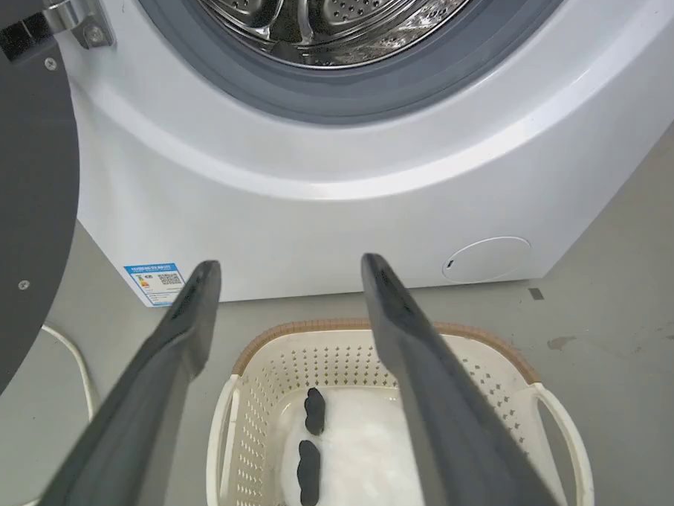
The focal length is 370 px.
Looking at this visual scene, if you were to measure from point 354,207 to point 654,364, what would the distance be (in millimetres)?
486

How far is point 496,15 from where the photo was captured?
308mm

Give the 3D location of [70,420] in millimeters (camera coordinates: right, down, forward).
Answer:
(-367, 232, 457)

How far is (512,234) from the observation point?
1.597 feet

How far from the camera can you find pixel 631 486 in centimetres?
45.8

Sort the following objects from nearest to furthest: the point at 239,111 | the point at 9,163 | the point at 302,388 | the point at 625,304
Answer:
the point at 9,163, the point at 239,111, the point at 302,388, the point at 625,304

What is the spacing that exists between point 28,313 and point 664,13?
537mm

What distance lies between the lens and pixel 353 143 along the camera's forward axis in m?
0.363

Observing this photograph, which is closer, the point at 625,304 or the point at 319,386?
the point at 319,386

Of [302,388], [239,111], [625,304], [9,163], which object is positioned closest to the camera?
[9,163]

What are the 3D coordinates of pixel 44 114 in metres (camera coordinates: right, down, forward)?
(-0.192, -0.091, 0.209)

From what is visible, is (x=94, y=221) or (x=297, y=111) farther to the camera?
(x=94, y=221)

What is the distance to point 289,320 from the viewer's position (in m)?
0.553

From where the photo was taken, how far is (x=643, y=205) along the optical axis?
0.734 meters

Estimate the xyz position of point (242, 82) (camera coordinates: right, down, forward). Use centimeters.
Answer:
(-8.2, -14.7, 29.9)

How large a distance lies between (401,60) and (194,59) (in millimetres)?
200

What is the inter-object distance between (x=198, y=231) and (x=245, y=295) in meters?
0.158

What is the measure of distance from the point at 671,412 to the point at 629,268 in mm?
231

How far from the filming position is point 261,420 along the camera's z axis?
1.380 ft

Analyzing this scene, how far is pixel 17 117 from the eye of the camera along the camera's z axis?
0.634 ft

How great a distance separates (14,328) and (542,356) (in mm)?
617

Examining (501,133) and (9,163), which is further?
(501,133)

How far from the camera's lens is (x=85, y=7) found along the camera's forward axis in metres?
0.224
